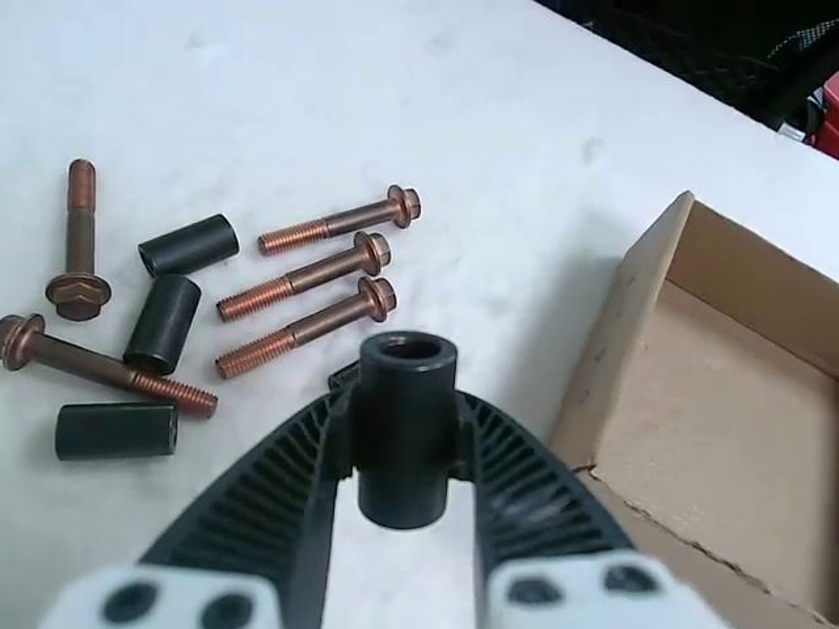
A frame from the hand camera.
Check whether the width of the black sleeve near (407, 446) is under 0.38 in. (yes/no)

No.

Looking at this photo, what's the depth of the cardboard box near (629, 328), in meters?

Around 0.24 m.

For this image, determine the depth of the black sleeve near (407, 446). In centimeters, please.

Around 12 cm.

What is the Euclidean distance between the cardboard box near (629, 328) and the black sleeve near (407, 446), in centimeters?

Around 15 cm.

